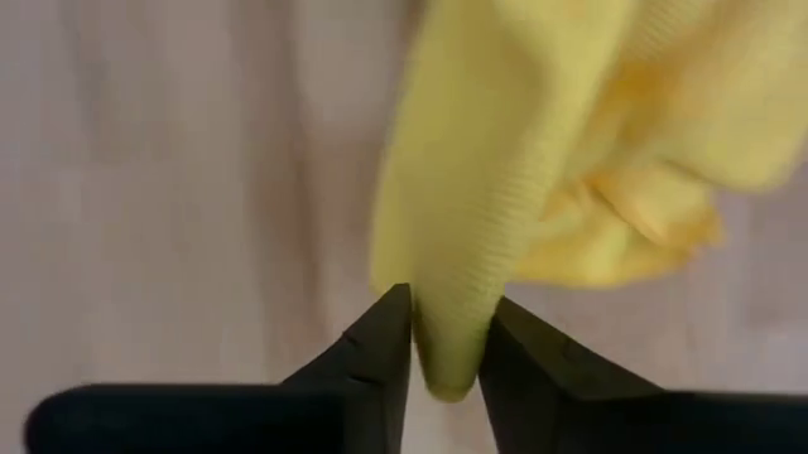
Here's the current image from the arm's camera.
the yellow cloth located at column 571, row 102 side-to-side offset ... 1.1 in to the right
